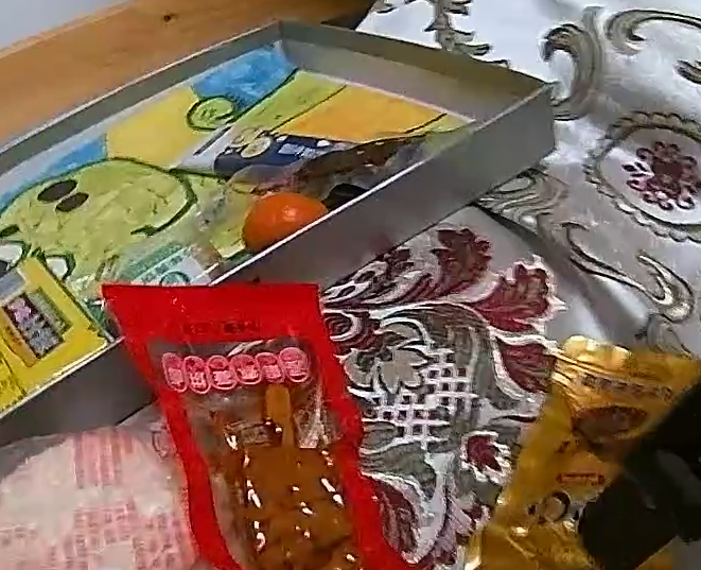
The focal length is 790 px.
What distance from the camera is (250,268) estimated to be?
0.950 feet

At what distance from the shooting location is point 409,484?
0.821 ft

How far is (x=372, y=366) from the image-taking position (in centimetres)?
27.8

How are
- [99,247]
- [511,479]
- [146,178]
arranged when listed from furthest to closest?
1. [146,178]
2. [99,247]
3. [511,479]

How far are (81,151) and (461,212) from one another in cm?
26.1

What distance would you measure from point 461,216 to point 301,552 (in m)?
0.18

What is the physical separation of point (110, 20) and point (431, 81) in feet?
0.70

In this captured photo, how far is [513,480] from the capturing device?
0.24 metres

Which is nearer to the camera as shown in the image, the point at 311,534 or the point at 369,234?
the point at 311,534

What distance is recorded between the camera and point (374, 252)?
32.9 cm

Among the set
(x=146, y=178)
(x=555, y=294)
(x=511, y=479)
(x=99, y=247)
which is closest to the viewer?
(x=511, y=479)

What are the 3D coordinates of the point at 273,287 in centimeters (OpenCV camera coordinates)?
(-2.7, 0.1, 28.0)

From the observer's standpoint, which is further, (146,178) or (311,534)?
(146,178)

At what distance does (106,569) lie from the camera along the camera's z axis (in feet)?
0.65

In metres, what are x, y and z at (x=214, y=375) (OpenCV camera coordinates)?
(-0.042, 0.028, 0.245)

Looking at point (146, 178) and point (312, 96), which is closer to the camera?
point (146, 178)

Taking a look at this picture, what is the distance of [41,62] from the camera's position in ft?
1.53

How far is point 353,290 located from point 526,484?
110 millimetres

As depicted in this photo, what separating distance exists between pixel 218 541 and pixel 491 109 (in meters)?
0.28

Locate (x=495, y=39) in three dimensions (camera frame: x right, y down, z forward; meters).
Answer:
(0.083, -0.143, 0.437)

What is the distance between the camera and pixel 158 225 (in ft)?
1.30

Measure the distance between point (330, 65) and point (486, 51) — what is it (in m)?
0.11

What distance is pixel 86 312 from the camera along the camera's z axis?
294mm
